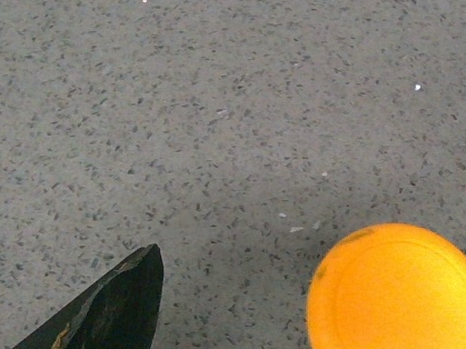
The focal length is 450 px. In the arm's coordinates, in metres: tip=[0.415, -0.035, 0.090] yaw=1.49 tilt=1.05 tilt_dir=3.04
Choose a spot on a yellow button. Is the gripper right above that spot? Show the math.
Yellow button: pixel (400, 320)
Where the gripper would land: (342, 242)
Error right in the picture ≈ 0.009 m
Error up in the picture ≈ -0.019 m
Picture right, in the arm's axes = (cos(yaw), sin(yaw)) = (cos(1.49), sin(1.49)) = (0.081, 0.997)
Picture up, in the arm's axes = (-sin(yaw), cos(yaw)) = (-0.997, 0.081)
Move = error right × picture right + error up × picture up = 0.009 × (0.081, 0.997) + (-0.019) × (-0.997, 0.081) = (0.020, 0.007) m
Target = tip + move = (0.415, -0.035) + (0.020, 0.007) = (0.435, -0.028) m
Distance to move = √(0.020² + 0.007²) = 0.021 m
Lined up (within 0.02 m)? 0.021 ≥ 0.02, so no
